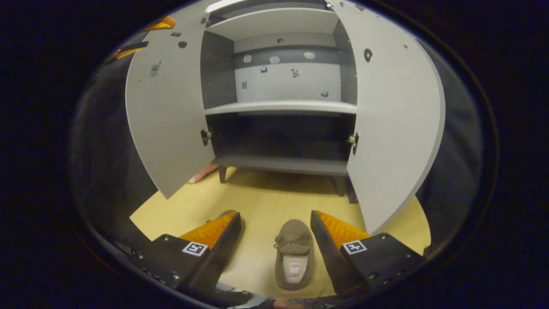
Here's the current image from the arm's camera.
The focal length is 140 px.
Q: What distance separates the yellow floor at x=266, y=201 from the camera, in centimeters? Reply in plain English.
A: The distance between the lens and the yellow floor at x=266, y=201 is 43.9 centimeters.
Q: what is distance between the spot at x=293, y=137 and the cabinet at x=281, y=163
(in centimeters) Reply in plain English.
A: As the crow flies, the spot at x=293, y=137 to the cabinet at x=281, y=163 is 24.3 centimeters.
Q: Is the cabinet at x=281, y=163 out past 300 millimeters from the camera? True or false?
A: True.
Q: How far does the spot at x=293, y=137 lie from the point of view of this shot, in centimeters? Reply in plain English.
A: The distance between the lens and the spot at x=293, y=137 is 63.4 centimeters.
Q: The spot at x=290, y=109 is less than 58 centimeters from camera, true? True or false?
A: True.
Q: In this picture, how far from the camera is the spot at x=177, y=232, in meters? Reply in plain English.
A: Measured from the camera, the spot at x=177, y=232 is 0.289 meters away.
